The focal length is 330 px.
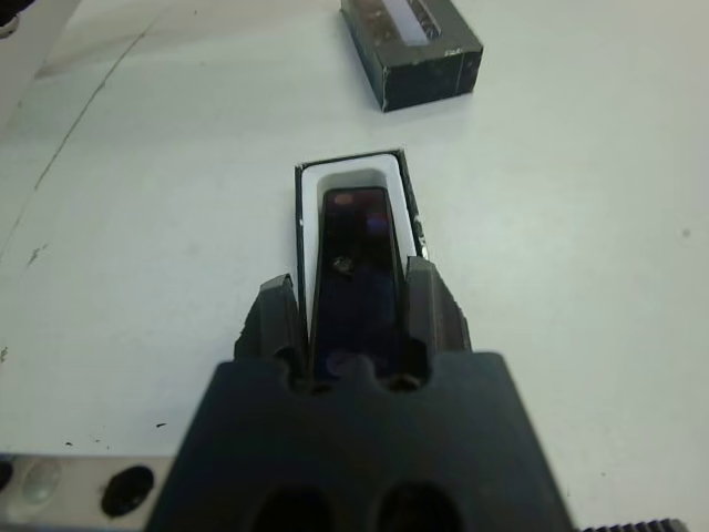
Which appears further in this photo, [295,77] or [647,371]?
[295,77]

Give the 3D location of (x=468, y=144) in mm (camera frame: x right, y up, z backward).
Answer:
(52, 72, -169)

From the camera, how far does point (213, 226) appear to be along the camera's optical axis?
15.7 cm

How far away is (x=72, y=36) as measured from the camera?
23.5cm

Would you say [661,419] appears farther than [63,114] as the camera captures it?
No

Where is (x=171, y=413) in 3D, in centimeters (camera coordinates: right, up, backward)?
(-7.3, -4.9, -12.3)

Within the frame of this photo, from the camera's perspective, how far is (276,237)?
15.2 centimetres

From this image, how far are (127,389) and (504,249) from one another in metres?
0.163

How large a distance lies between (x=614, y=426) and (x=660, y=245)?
0.270 feet

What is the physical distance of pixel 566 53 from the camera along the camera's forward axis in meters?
0.195

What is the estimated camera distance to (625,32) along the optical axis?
20.2 centimetres

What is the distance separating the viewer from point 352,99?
0.618ft

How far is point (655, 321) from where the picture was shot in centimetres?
12.7

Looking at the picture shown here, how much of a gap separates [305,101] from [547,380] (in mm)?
187

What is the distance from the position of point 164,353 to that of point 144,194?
0.087 m

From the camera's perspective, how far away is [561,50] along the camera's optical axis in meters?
0.196

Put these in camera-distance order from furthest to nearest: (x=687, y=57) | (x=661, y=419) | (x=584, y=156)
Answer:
(x=687, y=57) > (x=584, y=156) > (x=661, y=419)
